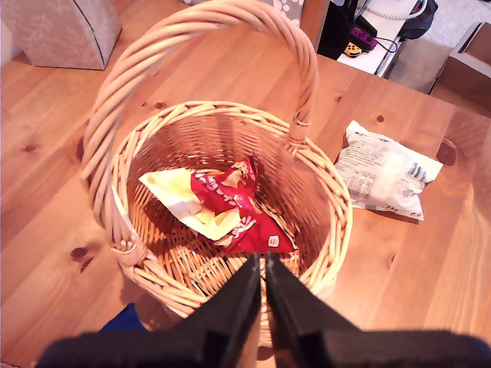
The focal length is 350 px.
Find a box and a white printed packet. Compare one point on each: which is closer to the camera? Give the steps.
Box: pixel (65, 34), depth ~ 45.7 cm
White printed packet: pixel (384, 174), depth ~ 36.7 cm
Comparison: 36.7 < 45.7
Closer to the camera: white printed packet
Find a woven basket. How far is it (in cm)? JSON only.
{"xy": [205, 136], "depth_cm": 34.5}
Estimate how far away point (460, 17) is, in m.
1.639
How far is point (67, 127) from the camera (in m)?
0.458
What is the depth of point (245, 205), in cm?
32.0
